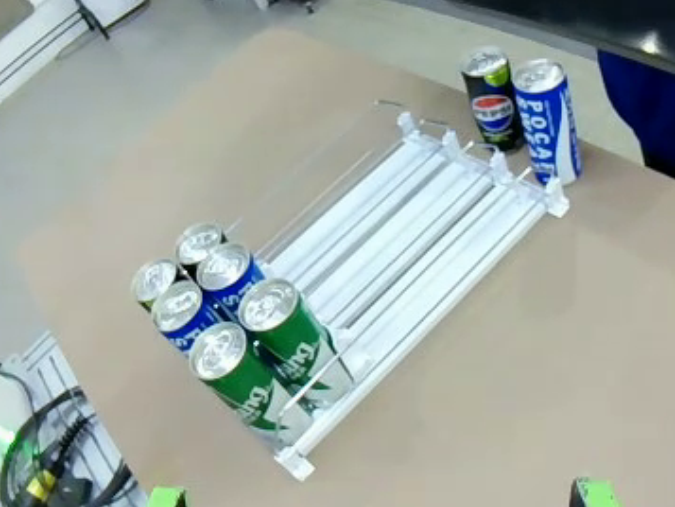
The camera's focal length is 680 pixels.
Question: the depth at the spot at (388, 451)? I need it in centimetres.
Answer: approx. 58.2 centimetres

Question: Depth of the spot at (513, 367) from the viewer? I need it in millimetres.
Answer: approx. 585 millimetres

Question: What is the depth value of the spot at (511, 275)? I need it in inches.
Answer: approx. 25.4 inches

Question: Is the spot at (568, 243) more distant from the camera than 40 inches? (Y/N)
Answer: N

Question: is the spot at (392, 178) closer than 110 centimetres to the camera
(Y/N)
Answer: Y

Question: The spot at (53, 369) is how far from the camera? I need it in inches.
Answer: approx. 40.9 inches

